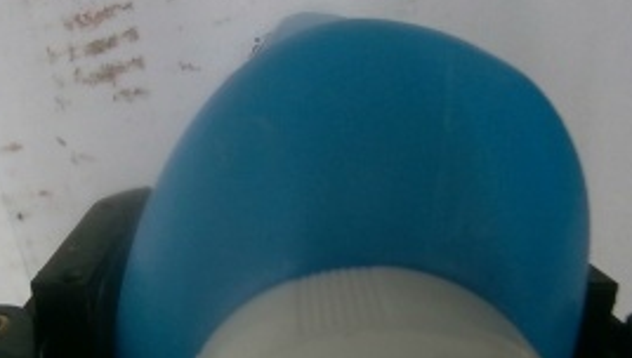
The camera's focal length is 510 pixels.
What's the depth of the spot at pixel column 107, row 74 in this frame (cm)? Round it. 20
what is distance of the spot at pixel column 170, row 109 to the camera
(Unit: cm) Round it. 21
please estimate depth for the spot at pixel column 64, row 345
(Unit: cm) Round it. 8
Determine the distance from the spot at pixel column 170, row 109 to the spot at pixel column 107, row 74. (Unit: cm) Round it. 3
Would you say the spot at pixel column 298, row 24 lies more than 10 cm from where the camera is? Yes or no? Yes.
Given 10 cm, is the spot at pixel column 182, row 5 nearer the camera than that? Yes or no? No.
